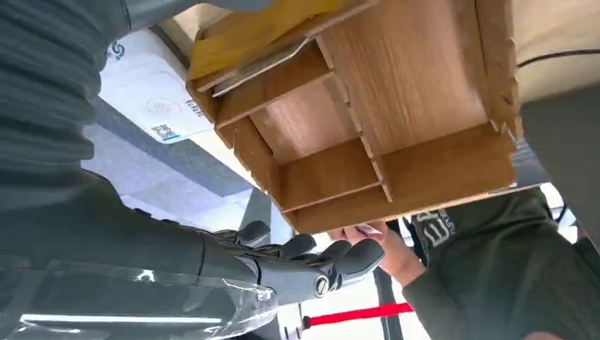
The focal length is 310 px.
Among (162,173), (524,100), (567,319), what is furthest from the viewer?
(162,173)

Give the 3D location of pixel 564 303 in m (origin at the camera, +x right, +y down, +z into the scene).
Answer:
(0.611, 0.305, 0.703)

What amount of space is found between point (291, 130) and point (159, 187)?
2.034 meters

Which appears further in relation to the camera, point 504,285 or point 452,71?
point 504,285

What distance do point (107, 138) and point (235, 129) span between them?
1.650 meters

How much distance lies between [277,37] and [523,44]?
0.254 m

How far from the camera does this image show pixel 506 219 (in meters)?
0.813

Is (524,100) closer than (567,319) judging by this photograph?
Yes

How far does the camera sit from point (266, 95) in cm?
22.0

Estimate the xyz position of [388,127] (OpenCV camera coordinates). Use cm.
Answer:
(7.9, -4.0, 27.3)

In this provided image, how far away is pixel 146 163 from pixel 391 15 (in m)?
1.883

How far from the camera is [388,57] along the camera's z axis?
0.232 metres

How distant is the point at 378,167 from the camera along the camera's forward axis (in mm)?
245

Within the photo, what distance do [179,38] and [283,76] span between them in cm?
10.7

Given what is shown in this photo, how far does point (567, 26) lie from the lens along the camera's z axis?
28.2cm

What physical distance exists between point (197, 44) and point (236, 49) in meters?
0.045

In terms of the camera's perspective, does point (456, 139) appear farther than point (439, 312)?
No

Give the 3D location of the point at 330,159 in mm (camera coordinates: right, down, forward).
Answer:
(28, -12, 289)

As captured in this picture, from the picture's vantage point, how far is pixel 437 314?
799 mm

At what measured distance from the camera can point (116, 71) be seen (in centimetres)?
24.8

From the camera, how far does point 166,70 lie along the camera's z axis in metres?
0.252

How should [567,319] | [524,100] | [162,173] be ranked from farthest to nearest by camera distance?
[162,173] > [567,319] > [524,100]

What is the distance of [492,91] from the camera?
236 mm
